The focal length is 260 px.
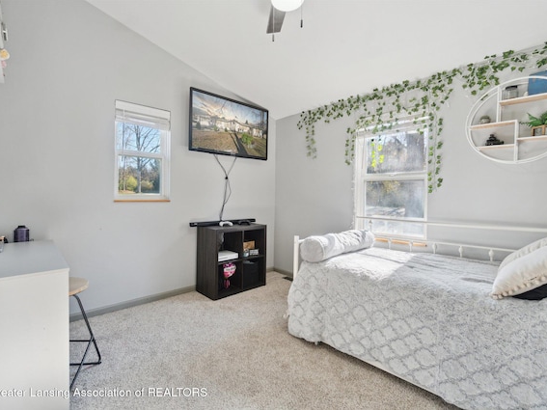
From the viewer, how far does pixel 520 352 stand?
1.27 meters

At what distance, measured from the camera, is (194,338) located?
2.08 metres

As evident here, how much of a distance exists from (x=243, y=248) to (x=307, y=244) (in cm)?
124

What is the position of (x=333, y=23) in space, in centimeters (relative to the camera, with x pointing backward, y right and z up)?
(-210, 47, 143)

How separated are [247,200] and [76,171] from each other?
1931 mm

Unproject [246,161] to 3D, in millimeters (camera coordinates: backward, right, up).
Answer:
(-3565, -370, 589)

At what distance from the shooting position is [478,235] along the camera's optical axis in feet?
7.32

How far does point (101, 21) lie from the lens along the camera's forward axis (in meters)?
2.40

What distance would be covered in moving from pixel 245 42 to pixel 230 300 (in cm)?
259

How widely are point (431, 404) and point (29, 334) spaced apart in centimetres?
202

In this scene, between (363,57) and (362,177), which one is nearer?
(363,57)

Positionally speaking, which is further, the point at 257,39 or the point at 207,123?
the point at 207,123

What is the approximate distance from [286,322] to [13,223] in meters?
2.38

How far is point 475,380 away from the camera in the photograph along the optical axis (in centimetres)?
136

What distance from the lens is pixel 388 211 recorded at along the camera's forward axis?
285 centimetres

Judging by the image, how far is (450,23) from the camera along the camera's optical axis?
6.24ft

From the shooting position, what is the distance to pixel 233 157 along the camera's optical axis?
11.2 feet

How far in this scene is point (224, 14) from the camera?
2.18 m

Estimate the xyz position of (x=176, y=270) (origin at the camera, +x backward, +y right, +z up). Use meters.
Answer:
(-2.95, -1.10, -0.74)

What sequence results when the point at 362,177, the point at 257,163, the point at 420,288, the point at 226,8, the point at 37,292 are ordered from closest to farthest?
the point at 37,292, the point at 420,288, the point at 226,8, the point at 362,177, the point at 257,163

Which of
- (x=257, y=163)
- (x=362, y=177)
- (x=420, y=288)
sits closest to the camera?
(x=420, y=288)

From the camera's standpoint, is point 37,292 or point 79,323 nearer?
point 37,292

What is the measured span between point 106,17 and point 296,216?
2.96 metres
